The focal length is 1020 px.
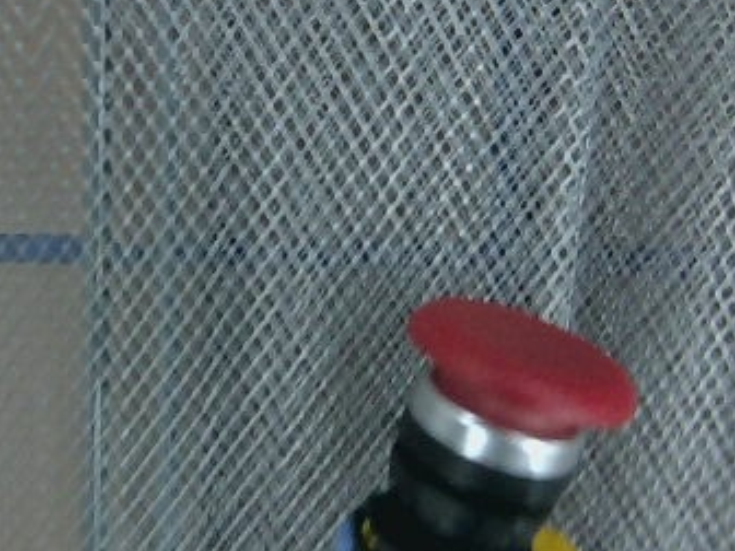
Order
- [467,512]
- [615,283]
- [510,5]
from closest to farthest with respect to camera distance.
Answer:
[467,512]
[510,5]
[615,283]

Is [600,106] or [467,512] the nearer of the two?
[467,512]

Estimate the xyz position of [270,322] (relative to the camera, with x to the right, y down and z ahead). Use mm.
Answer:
(-30, 15, 313)

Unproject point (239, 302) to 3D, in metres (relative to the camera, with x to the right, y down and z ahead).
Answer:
(-0.040, 0.009, 0.320)

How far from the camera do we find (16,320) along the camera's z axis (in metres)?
0.342

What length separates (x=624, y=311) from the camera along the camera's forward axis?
0.324 metres

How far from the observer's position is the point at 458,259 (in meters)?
0.314

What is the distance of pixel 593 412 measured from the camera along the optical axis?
0.621 feet

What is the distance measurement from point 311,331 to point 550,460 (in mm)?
128

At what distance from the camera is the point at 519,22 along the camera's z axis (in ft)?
0.983

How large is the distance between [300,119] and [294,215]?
0.094ft

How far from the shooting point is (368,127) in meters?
0.303

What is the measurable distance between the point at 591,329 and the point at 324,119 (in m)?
0.106

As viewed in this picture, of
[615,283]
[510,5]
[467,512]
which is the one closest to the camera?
[467,512]

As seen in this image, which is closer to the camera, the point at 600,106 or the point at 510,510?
the point at 510,510

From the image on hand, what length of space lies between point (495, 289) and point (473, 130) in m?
0.049

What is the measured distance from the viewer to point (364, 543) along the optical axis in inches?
7.64

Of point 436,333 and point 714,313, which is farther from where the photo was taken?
point 714,313

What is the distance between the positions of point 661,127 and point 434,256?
0.077m

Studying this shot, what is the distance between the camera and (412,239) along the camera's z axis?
30.9 centimetres

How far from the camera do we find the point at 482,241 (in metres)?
0.313

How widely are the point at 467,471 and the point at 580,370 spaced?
2.8 centimetres

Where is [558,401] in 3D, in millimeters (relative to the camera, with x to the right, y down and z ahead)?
(34, 23, 188)
